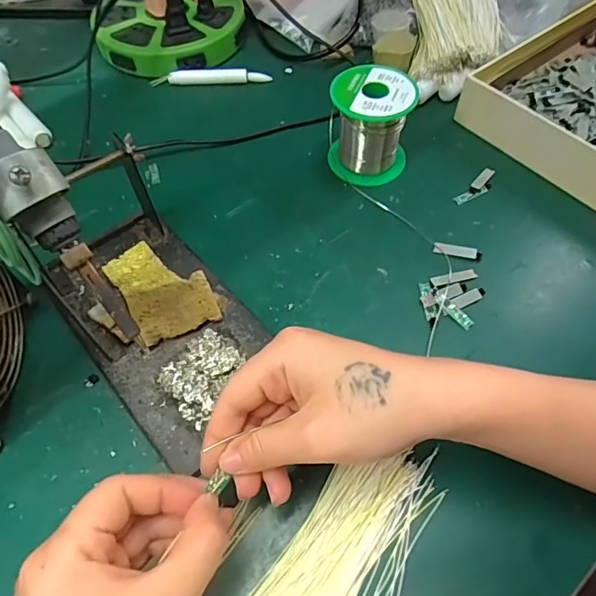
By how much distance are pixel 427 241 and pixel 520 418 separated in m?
0.18

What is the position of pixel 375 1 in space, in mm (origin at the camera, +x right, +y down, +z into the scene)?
(78, -300, 477)

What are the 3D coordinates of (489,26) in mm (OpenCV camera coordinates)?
(177, -251, 434)

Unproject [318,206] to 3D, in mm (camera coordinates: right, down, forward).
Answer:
(17, -76, 394)

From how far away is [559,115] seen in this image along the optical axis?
0.40 meters

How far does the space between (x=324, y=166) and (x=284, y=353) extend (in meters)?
0.24

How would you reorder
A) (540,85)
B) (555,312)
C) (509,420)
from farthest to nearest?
(540,85) > (555,312) > (509,420)

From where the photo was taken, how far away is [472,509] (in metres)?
0.27

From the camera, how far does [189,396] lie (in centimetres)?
29.8

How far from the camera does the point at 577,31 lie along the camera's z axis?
46.4 cm

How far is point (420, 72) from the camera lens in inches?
17.43

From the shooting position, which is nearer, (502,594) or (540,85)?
(502,594)

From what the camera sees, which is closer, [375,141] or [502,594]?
[502,594]

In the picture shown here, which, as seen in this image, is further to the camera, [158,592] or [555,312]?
[555,312]

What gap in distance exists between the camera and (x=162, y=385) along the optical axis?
0.993 ft

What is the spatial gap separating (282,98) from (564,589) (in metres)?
0.44

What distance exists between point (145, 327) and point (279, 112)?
25.9cm

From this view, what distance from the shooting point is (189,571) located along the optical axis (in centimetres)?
19.9

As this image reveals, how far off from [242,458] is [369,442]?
64mm

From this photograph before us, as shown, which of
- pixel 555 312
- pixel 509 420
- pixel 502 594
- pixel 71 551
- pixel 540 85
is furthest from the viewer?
pixel 540 85

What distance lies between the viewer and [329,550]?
0.26 m

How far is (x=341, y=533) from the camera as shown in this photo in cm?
25.9

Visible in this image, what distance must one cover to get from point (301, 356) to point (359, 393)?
0.03 m
